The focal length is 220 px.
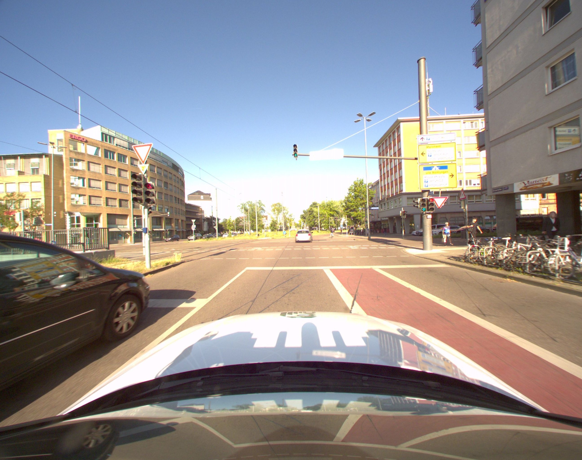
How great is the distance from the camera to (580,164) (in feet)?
29.5

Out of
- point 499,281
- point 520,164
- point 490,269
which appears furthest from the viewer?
point 520,164

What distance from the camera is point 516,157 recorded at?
11.6 m

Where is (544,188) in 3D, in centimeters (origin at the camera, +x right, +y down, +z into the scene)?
(1360, -215, 1186)

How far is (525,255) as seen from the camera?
21.0 feet

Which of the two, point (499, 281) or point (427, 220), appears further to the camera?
point (427, 220)

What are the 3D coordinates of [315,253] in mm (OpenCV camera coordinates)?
(1216, 1463, 12934)

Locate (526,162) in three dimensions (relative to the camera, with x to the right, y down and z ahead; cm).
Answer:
(1181, -335, 1111)

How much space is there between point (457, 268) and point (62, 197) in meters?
72.8

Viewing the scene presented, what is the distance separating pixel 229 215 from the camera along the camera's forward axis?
53.4m

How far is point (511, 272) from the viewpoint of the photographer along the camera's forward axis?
21.4 ft

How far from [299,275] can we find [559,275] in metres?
6.81

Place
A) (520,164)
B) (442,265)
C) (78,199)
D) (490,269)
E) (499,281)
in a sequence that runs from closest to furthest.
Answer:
1. (499,281)
2. (490,269)
3. (442,265)
4. (520,164)
5. (78,199)

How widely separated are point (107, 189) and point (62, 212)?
12.6 meters

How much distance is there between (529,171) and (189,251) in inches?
851

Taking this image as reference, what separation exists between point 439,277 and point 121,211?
62.9 metres

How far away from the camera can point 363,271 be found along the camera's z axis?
7.65 metres

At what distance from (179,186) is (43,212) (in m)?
33.7

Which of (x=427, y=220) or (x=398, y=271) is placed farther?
(x=427, y=220)

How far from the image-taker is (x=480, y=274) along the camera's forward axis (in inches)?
269

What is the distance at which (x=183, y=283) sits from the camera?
6.17m

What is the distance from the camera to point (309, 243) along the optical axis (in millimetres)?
20634
